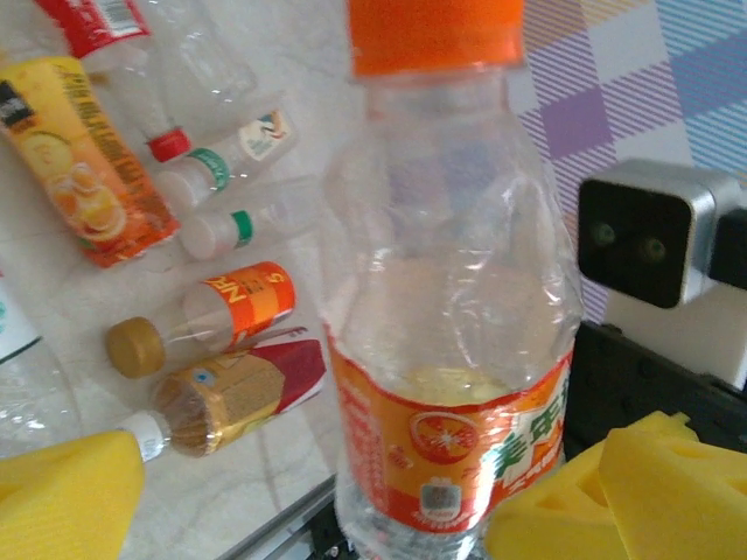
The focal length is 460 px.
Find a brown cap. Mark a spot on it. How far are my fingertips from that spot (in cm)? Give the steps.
Where the fingertips would meet: pixel (370, 454), depth ≈ 9.3 cm
Brown cap: pixel (135, 350), depth ≈ 29.7 cm
Forward = object depth - fingertip depth = 29.7 - 9.3 = 20.4 cm
Right of the fingertips ≈ -15.1 cm
Down from the fingertips ≈ 1.0 cm
Straight-line distance = √(forward² + right² + down²) = √(20.4² + (-15.1)² + 1.0²) = 25.4 cm
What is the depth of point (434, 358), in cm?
8.5
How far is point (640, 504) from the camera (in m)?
0.081
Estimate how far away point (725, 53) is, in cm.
60.2
